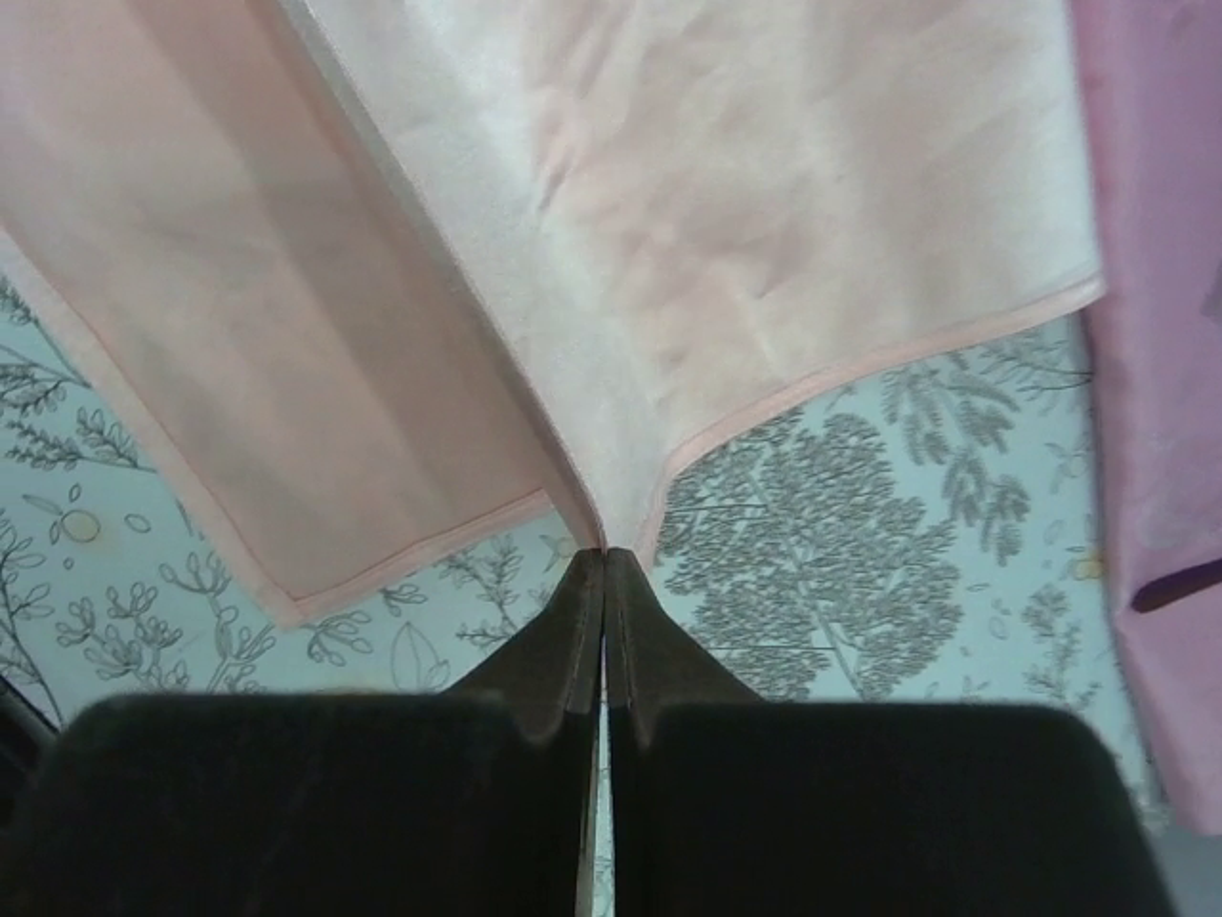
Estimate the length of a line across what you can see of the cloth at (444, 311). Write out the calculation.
Actual size ≈ 26.9 cm
Edges: (37, 311), (1070, 311)
Size in pixels = 1070 - 37 = 1033 px
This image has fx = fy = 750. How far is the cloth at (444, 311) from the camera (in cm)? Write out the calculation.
Distance = focal length * actual size / size in pixels = 750 * 26.9 / 1033 = 19.5 cm
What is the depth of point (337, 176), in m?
0.179
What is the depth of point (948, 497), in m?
0.241
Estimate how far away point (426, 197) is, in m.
0.182
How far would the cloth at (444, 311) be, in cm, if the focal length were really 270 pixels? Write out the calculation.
Distance = focal length * actual size / size in pixels = 270 * 26.9 / 1033 = 7.0 cm
